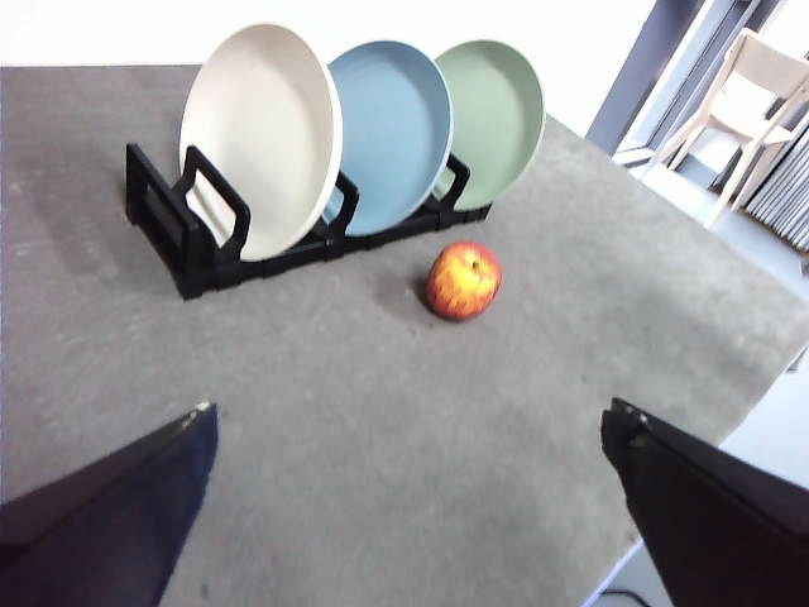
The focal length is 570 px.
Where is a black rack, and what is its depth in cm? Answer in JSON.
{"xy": [204, 266], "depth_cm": 49.1}
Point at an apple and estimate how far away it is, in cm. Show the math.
Pixel: (464, 277)
Opposite edges: (449, 317), (478, 244)
Size in the image = sqrt((478 - 449)**2 + (317 - 244)**2) = 79 px
Real size ~ 7.8 cm
Depth = focal length * real size / size in the image = 570 * 7.8 / 79 = 56.3 cm
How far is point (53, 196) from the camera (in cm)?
52.7
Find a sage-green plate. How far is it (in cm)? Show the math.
Pixel: (496, 89)
Opposite edges: (485, 40), (504, 190)
Size in the image = sqrt((504 - 485)**2 + (190 - 40)**2) = 151 px
Real size ~ 17.8 cm
Depth = focal length * real size / size in the image = 570 * 17.8 / 151 = 67.2 cm
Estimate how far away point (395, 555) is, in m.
0.391
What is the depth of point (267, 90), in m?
0.525
